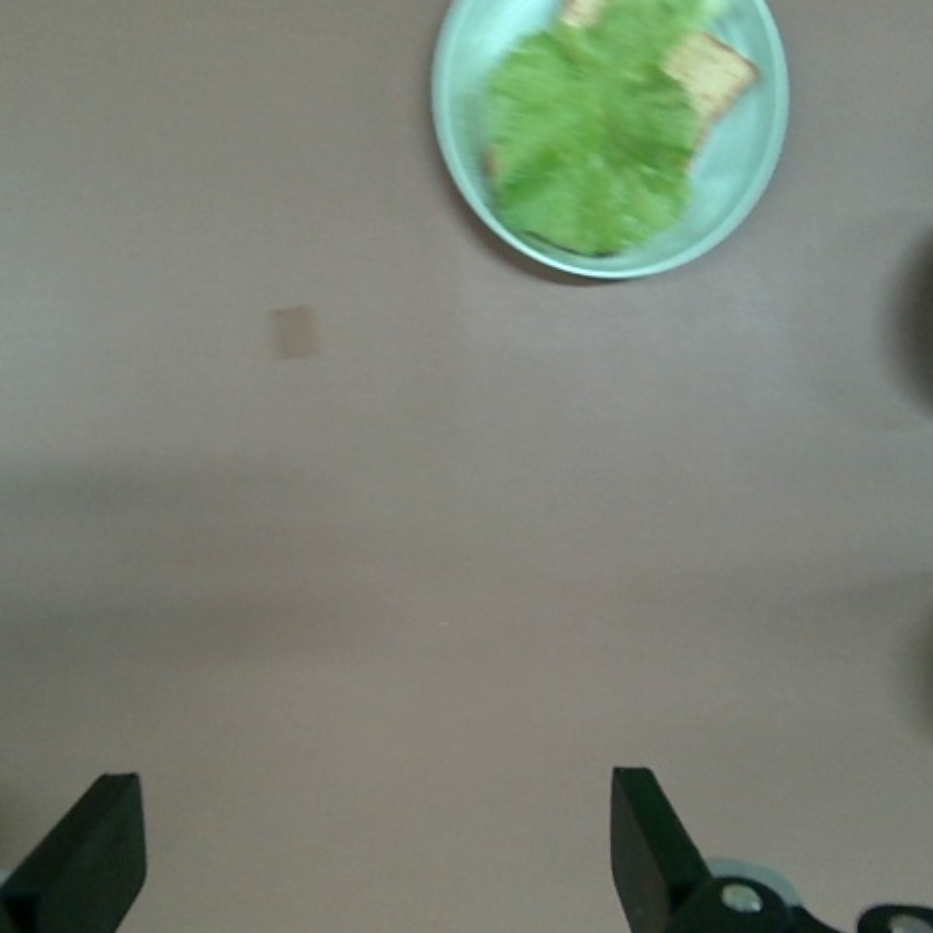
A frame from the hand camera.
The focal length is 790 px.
Tell me whether the green plate at <752, 174> is above or below the gripper axis in the wrist view, and how far. If it isn't there, say can't see it.

0.215 m up

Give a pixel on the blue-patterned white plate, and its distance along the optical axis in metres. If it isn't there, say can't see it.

can't see it

